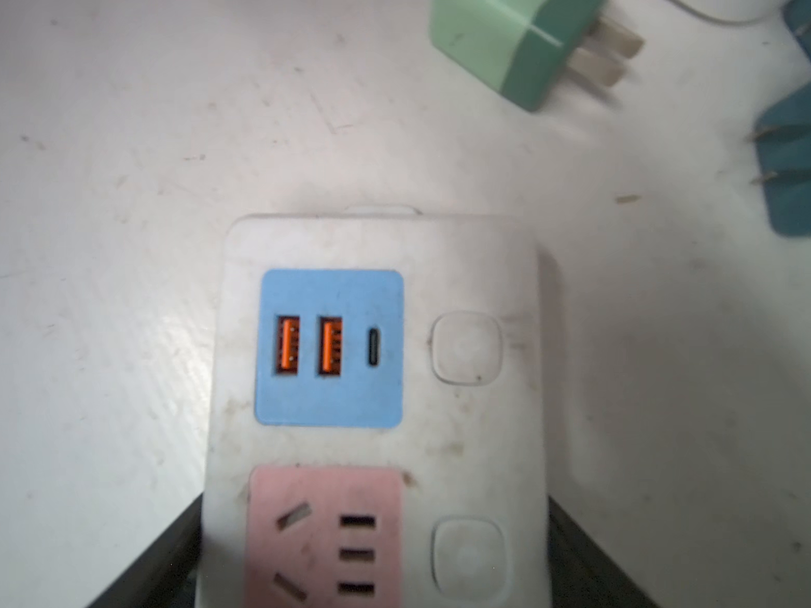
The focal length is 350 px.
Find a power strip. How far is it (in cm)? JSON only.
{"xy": [375, 508], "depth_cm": 7.2}
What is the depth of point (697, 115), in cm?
11.7
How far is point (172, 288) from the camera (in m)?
0.113
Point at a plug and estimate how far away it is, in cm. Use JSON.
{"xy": [514, 42], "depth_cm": 9.8}
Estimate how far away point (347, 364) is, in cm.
7.7
